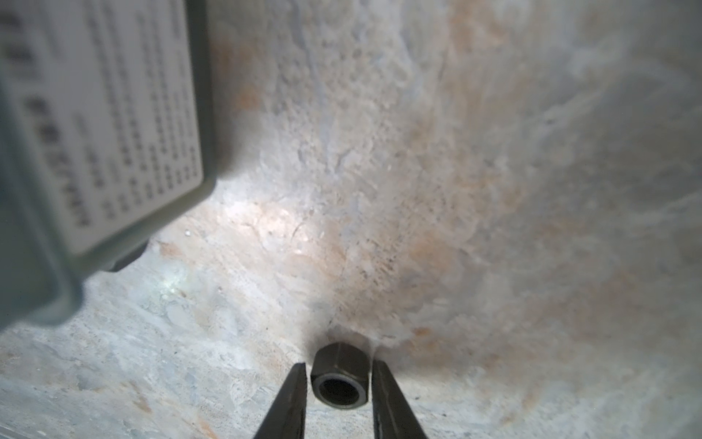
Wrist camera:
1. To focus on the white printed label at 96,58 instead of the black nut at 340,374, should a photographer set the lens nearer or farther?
nearer
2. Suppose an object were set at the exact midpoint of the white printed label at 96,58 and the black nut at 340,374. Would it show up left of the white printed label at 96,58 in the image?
no
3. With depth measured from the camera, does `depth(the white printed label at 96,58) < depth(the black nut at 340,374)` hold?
yes
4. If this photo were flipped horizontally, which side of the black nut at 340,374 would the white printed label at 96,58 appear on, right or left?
right
